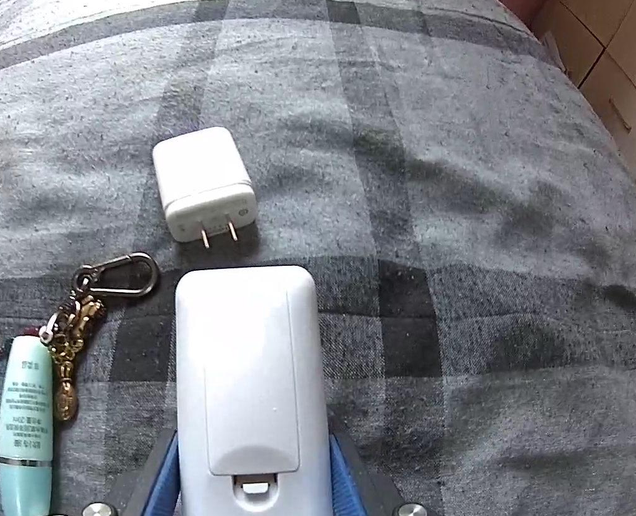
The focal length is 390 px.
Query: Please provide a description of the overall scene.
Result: Several small items rest on a grey and black checked fabric surface. A white device with a battery-style cover is at the bottom centre, a white two-pronged plug adapter lies beyond it, and a light teal tube-shaped item with a metal clip and gold-coloured charms is on the left. Part of a tan, tile-like or box-like surface is visible in the upper right corner.
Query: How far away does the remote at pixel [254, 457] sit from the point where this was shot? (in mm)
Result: roughly 89 mm
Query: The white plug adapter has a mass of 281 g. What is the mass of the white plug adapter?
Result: The mass of the white plug adapter is 281 g.
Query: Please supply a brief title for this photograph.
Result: Small Items on a Checked Cloth
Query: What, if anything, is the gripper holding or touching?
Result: The gripper appears to be holding a white, remote-like device between its blue-padded fingers.
